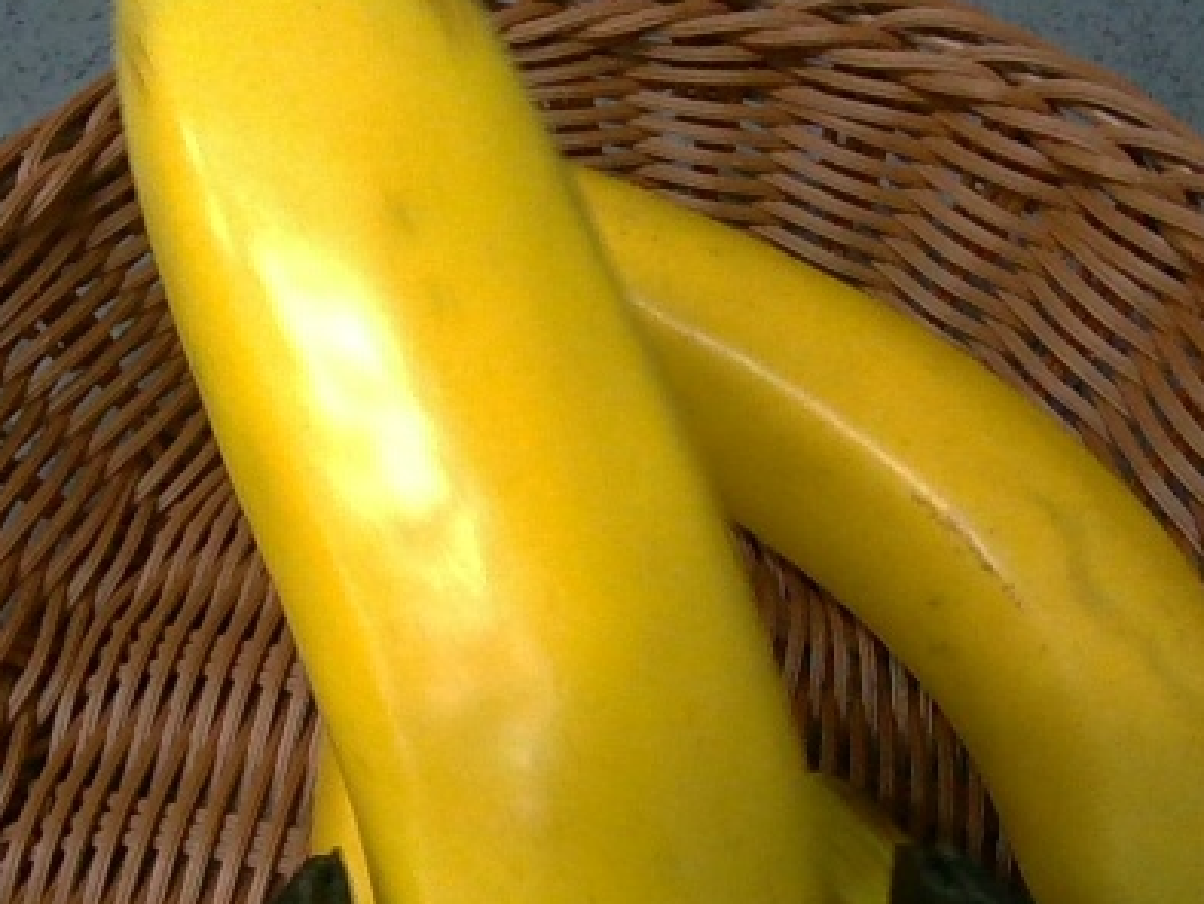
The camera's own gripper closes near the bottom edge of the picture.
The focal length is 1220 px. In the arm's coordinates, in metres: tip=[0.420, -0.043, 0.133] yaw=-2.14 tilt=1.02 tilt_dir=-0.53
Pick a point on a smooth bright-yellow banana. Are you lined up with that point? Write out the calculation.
Smooth bright-yellow banana: pixel (481, 719)
Going straight down, the gripper lands at: (577, 879)
Gap right in the image ≈ -0.007 m
Gap up in the image ≈ 0.007 m
Image right, in the arm's axes = (cos(yaw), sin(yaw)) = (cos(-2.14), sin(-2.14)) = (-0.539, -0.842)
Image up, in the arm's axes = (-sin(yaw), cos(yaw)) = (0.842, -0.539)
Move = gap right × image right + gap up × image up = -0.007 × (-0.539, -0.842) + 0.007 × (0.842, -0.539) = (0.010, 0.002) m
Goal = tip + move = (0.420, -0.043) + (0.010, 0.002) = (0.430, -0.041) m
Length of the move = √(0.010² + 0.002²) = 0.010 m
Lined up (within 0.02 m)? 0.010 < 0.02, so yes
